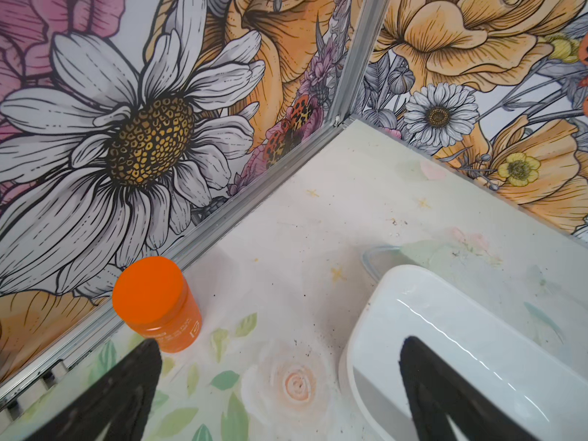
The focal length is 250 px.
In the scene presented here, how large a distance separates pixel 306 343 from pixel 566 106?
1.680ft

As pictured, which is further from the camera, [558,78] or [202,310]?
[558,78]

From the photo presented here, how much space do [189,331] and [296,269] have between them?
148mm

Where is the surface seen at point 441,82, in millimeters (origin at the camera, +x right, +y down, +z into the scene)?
(277, -243, 474)

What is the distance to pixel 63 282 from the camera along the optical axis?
251 mm

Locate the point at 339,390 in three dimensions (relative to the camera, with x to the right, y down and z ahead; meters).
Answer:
(0.047, 0.167, 0.268)

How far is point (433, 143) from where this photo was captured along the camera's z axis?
21.44 inches

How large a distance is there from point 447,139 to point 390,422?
486 millimetres

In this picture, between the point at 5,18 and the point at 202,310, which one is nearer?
the point at 5,18

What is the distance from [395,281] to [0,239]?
14.51 inches

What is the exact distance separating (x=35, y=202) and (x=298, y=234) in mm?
280

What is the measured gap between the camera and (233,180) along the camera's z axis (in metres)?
0.411

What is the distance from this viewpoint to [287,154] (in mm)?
520

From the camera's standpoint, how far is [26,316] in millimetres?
238

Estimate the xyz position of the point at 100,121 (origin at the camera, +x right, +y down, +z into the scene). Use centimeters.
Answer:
(-16.1, -7.7, 19.7)

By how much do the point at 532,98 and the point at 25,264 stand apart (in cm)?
69.2

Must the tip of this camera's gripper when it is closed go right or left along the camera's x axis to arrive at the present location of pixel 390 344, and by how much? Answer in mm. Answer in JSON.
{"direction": "right", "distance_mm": 117}

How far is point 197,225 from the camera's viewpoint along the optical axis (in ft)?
1.301

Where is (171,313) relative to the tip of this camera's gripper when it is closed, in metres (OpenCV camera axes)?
(-0.089, 0.018, 0.092)

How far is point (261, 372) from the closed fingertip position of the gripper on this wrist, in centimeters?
20.1

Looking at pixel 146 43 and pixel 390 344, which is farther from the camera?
pixel 390 344

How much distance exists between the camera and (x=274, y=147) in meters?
0.463

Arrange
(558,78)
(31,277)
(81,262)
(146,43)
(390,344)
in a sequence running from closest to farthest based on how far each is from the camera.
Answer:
1. (146,43)
2. (31,277)
3. (81,262)
4. (390,344)
5. (558,78)

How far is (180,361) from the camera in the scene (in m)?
0.258

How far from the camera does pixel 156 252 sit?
351 mm

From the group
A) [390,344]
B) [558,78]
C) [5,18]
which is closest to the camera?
[5,18]

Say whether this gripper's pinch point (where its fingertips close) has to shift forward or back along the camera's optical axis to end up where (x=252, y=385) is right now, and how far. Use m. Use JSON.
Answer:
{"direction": "forward", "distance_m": 0.163}
